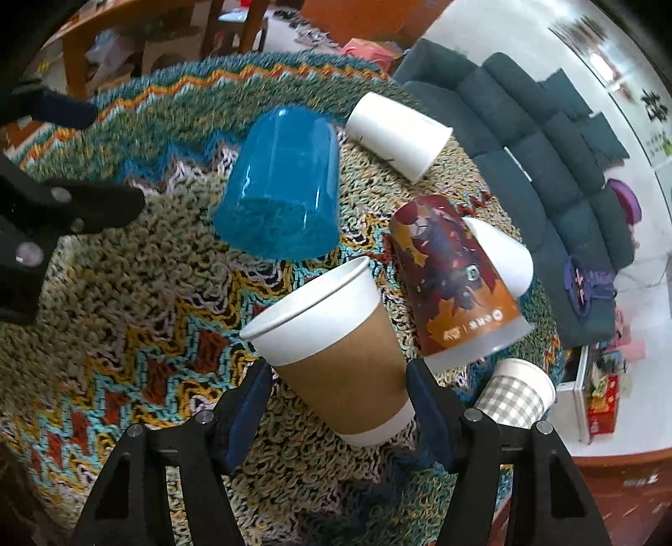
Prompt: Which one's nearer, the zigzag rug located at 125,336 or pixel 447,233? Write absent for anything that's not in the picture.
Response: The zigzag rug located at 125,336

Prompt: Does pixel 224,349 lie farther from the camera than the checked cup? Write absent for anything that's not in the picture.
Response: No

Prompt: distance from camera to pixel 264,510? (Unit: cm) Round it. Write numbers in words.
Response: Twelve centimetres

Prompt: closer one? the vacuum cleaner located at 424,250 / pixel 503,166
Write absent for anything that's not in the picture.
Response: absent

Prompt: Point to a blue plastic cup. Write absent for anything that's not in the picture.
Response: 281,189

